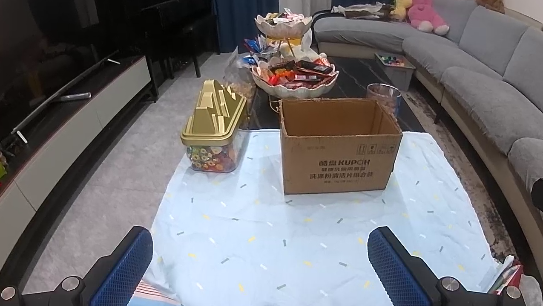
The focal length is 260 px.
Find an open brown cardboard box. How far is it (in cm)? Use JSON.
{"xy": [337, 147], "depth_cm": 46.4}
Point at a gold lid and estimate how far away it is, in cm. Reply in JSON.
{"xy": [216, 135], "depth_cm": 56.3}
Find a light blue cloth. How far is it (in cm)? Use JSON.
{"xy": [305, 248], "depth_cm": 44.6}
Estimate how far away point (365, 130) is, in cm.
60.6
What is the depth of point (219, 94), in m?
0.60
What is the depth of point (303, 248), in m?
0.45
